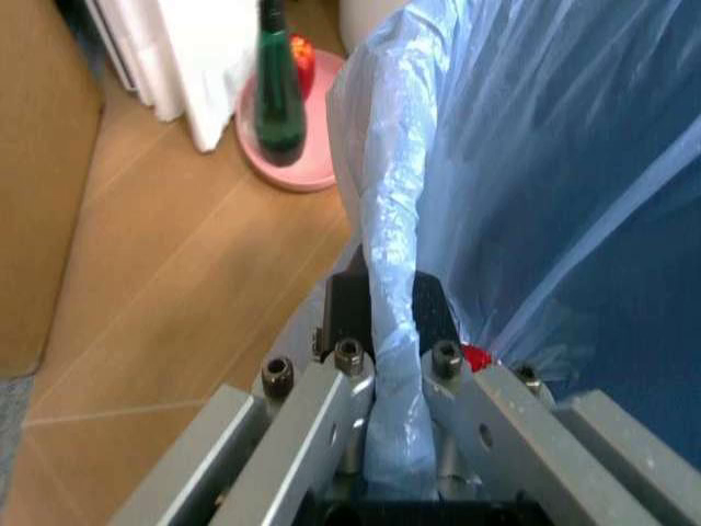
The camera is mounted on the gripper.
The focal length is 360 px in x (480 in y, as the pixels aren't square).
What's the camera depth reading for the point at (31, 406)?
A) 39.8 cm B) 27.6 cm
A
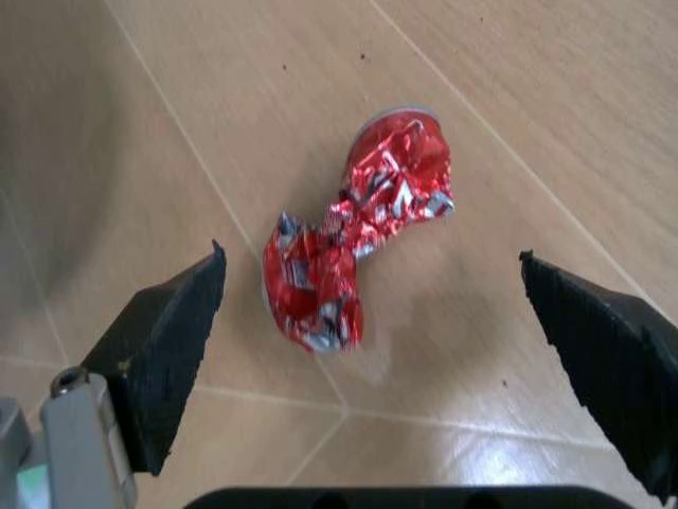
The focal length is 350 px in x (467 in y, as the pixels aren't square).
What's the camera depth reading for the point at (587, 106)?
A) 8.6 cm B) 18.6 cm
B
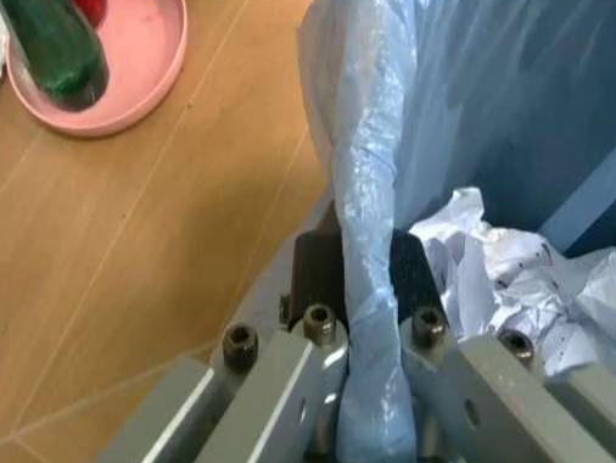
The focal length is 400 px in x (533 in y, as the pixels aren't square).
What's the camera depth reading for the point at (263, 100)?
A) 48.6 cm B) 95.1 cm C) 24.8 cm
A
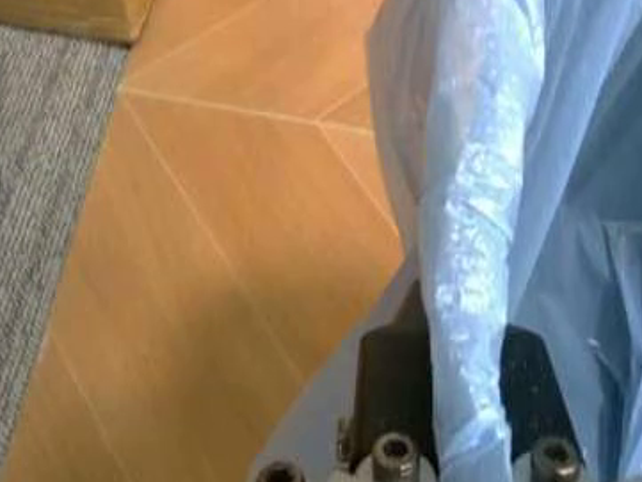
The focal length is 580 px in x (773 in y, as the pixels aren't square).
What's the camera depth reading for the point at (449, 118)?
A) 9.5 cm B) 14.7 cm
A
